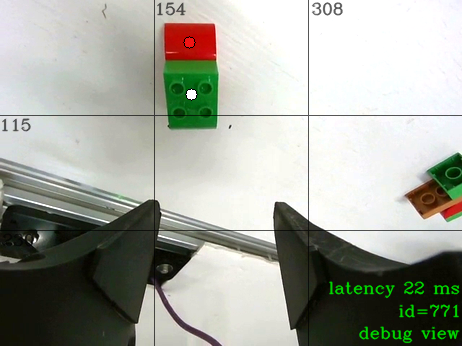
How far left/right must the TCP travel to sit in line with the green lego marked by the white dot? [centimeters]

left by 1.5 centimeters

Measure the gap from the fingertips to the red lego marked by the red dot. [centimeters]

10.0 centimeters

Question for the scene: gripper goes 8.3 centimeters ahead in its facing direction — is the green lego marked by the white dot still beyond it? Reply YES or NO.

NO

